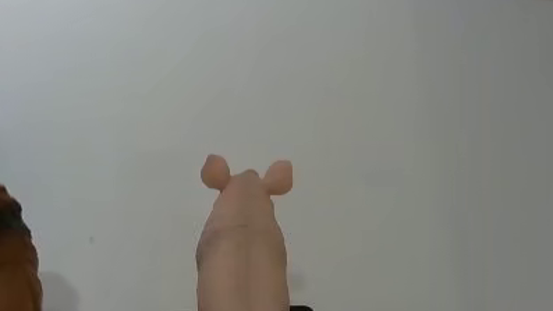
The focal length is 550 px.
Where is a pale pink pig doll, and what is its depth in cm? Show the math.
Location: (240, 261)
Endpoints: (196, 294), (288, 298)
Apparent size = sqrt((288 - 196)^2 + (298 - 294)^2) = 92 px
True size: about 2.7 cm
Depth = focal length * true size / apparent size = 550 * 2.7 / 92 = 16.1 cm
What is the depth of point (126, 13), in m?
0.363
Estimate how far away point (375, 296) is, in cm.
22.9
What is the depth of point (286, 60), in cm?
33.8
